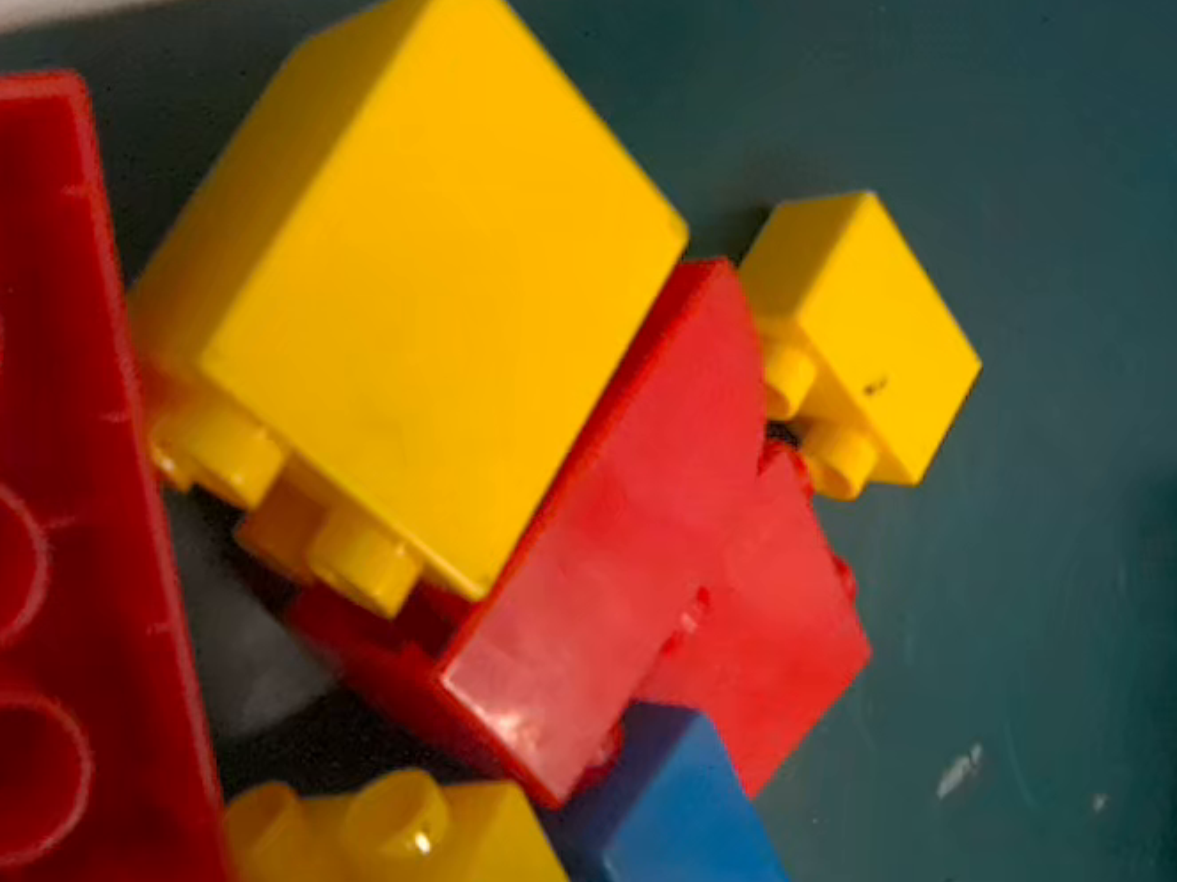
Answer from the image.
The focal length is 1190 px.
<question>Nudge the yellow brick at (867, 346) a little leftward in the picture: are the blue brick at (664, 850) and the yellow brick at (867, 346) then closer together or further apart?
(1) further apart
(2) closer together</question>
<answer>(2) closer together</answer>
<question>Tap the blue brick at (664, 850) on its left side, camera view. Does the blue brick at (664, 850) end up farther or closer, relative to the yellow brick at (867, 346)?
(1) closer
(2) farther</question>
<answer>(1) closer</answer>
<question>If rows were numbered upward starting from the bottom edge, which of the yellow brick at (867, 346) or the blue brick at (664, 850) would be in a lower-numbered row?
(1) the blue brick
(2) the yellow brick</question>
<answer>(1) the blue brick</answer>
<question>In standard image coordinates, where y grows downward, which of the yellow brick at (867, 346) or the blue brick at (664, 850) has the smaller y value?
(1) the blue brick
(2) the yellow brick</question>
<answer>(2) the yellow brick</answer>
